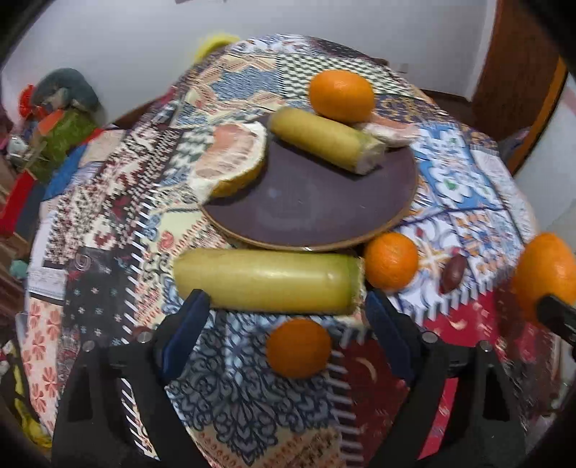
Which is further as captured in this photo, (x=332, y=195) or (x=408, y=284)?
(x=332, y=195)

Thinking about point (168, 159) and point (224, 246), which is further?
point (168, 159)

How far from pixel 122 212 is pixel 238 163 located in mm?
125

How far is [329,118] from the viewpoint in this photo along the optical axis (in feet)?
0.587

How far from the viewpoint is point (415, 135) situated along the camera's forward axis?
0.166m

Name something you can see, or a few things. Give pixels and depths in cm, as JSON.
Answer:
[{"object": "orange", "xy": [342, 95], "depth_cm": 15.8}, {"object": "pomelo wedge", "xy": [230, 162], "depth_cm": 16.4}]

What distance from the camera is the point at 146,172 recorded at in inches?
7.95

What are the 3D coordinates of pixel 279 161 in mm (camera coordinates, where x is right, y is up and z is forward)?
(-9, 66, 196)

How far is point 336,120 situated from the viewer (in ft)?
0.582

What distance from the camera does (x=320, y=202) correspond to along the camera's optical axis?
16.6cm

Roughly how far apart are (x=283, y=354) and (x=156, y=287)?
0.339ft

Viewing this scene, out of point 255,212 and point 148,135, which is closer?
point 255,212

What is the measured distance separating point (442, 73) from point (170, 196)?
215.4 cm

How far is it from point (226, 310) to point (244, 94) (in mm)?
319

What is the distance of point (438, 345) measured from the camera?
0.199ft

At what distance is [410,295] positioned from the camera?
0.410 ft

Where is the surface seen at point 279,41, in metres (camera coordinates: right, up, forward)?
(-0.022, 0.456, 0.383)

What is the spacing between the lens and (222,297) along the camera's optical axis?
4.57 inches
